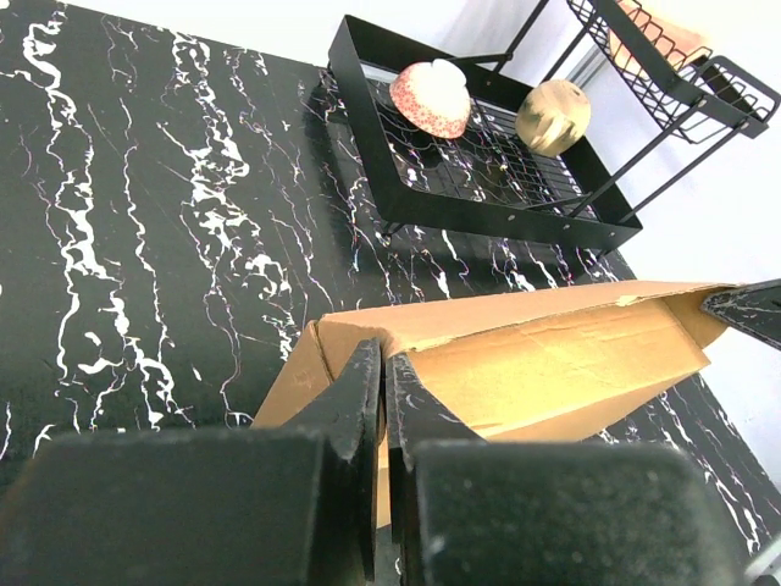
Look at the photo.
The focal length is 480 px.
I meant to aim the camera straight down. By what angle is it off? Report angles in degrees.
45°

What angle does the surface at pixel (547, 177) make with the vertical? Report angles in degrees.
89°

